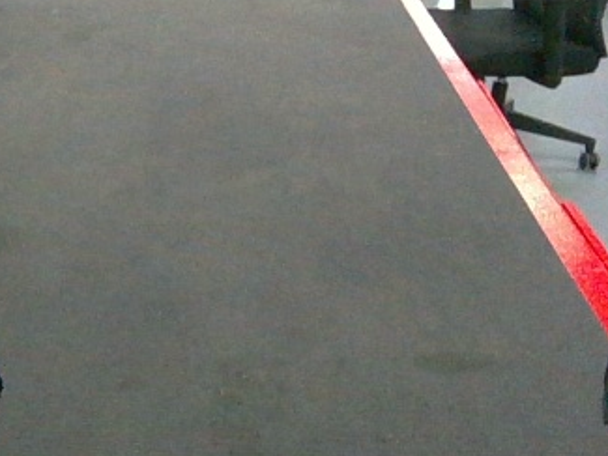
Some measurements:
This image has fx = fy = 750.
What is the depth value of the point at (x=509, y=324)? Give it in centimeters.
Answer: 47.4 centimeters
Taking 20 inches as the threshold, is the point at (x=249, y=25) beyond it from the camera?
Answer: Yep
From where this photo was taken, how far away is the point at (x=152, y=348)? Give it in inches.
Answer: 16.8 inches
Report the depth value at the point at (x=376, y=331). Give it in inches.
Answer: 18.0 inches
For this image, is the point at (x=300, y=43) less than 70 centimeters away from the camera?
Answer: Nope
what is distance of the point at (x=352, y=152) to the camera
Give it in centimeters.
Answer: 67.9 centimeters
